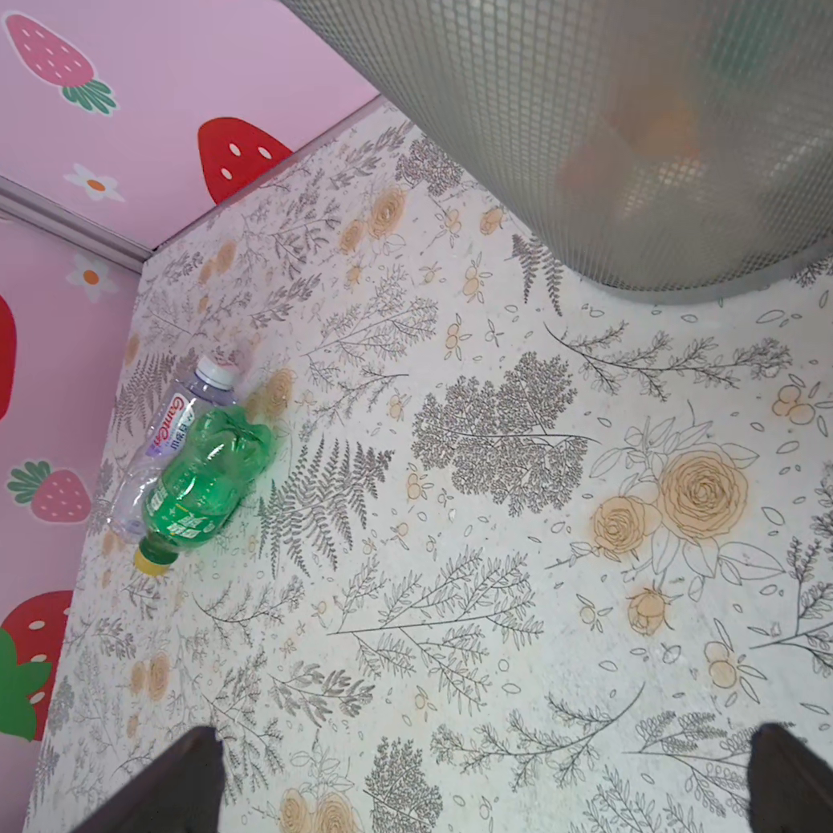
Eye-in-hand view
Estimate depth: the white cap near [208, 368].
478 mm
Camera-to-green bottle near [197, 495] range?
428 mm
How long is the green bottle near [197, 495] from one end to the other?
160 mm
